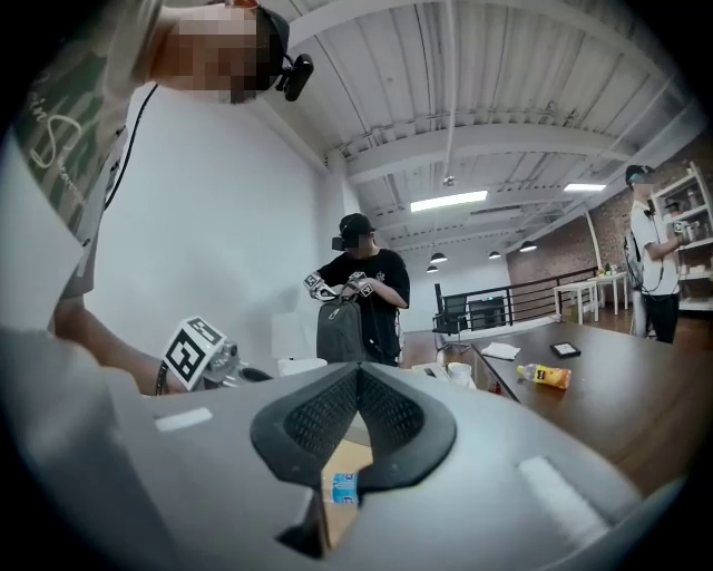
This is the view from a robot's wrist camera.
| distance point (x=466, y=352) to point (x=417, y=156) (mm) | 3057 |
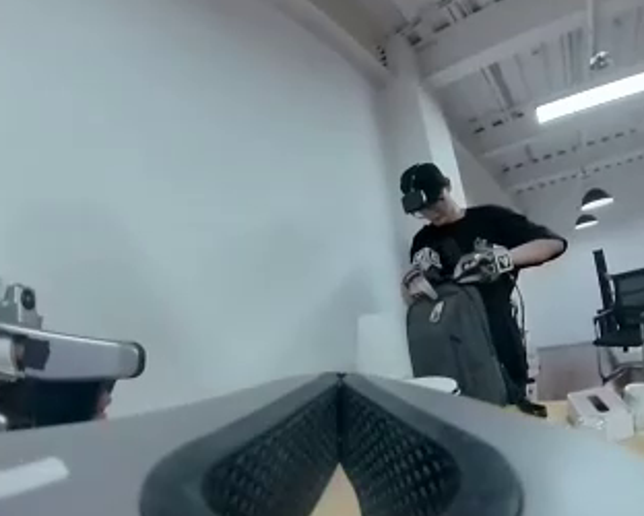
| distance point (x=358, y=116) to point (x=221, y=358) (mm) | 1445 |
